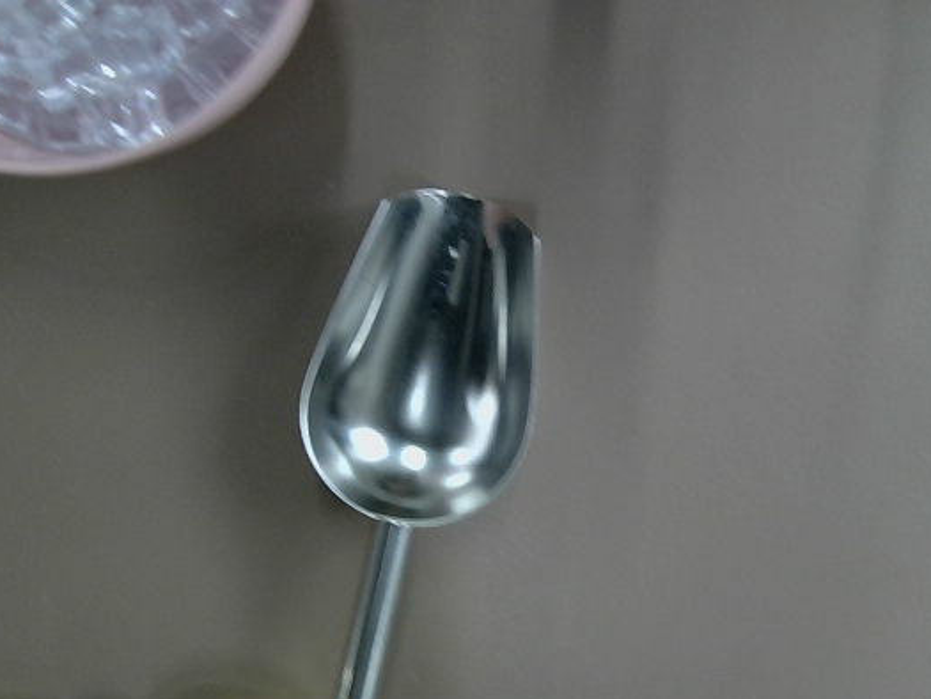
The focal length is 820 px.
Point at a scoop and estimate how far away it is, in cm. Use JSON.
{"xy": [415, 403], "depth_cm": 35.6}
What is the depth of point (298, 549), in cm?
40.5
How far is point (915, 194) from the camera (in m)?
0.376
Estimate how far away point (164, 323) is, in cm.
38.4
